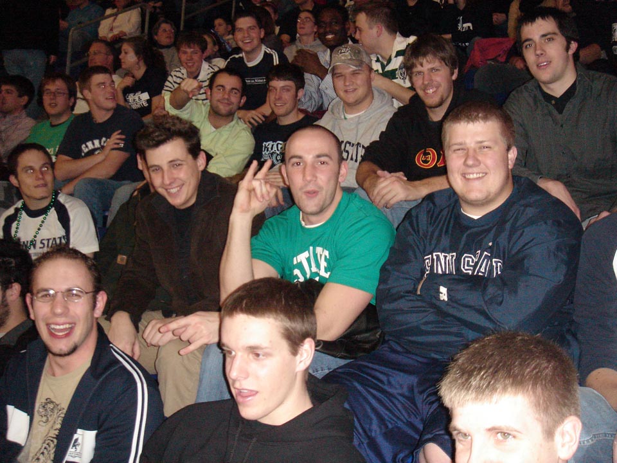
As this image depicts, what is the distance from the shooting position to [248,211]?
8.26 feet

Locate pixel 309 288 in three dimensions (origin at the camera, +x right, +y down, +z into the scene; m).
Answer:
(0.00, 0.24, 2.45)

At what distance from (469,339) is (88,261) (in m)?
1.63

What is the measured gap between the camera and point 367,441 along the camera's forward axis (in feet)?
6.84

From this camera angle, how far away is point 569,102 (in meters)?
3.08

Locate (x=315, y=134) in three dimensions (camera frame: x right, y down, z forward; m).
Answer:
(0.03, -0.46, 2.70)

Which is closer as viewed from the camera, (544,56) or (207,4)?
(544,56)

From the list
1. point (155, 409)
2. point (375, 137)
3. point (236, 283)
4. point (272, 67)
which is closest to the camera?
point (155, 409)

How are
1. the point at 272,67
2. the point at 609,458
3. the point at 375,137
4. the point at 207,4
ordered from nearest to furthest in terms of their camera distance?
the point at 609,458 → the point at 375,137 → the point at 272,67 → the point at 207,4

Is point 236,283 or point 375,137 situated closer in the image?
point 236,283

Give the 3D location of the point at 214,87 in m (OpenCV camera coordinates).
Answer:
(-0.81, -1.26, 5.01)

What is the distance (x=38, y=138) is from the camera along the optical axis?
5.55 m

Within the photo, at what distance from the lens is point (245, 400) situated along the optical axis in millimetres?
1721

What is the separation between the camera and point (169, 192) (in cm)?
308

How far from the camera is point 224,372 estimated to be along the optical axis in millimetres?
2273

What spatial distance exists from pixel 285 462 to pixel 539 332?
3.42ft

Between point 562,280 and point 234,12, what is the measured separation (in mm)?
8282

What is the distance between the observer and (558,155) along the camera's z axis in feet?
10.2

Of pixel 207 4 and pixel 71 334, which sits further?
pixel 207 4

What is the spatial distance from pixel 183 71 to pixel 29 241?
3100 millimetres

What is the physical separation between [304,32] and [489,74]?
9.77ft

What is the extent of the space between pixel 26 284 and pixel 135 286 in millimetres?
550

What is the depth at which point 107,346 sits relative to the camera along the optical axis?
2.31m
